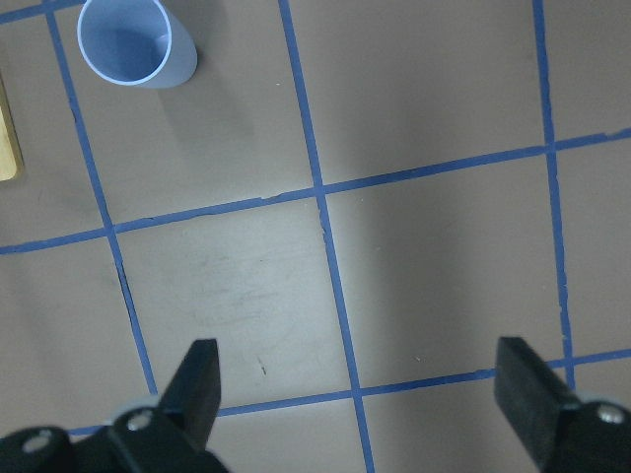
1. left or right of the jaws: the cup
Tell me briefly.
My answer: left.
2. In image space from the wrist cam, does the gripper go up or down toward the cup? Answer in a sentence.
It's up.
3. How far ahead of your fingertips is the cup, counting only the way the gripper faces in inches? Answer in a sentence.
That'd be 13.0 inches.
